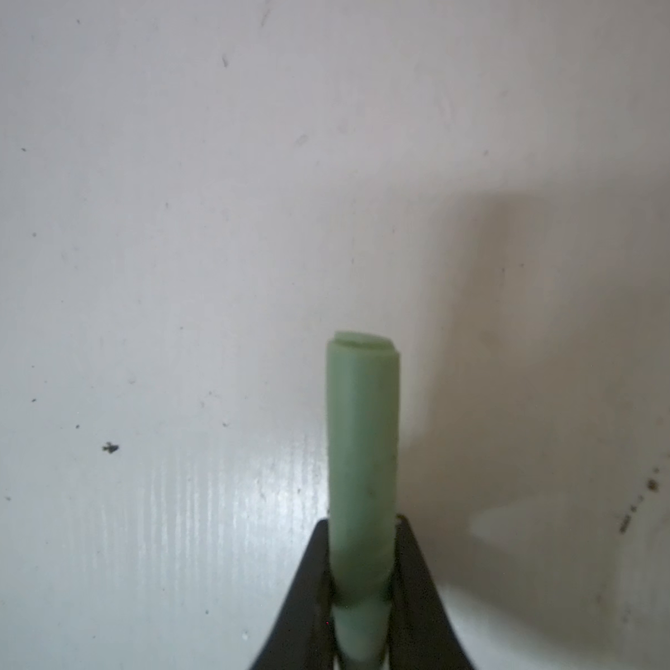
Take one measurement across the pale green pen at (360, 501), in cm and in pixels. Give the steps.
True span ≈ 1.2 cm
Edge pixels: (329, 501), (395, 501)
Span in the image = 395 - 329 = 66 px
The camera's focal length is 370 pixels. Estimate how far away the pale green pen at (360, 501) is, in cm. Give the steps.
Distance = focal length × true span / span in the image = 370 × 1.2 / 66 = 6.7 cm
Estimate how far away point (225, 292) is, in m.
0.112
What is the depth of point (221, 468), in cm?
11.8
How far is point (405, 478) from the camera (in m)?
0.100
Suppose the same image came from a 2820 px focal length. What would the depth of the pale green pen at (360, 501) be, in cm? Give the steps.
Distance = focal length × true span / span in the image = 2820 × 1.2 / 66 = 51.3 cm
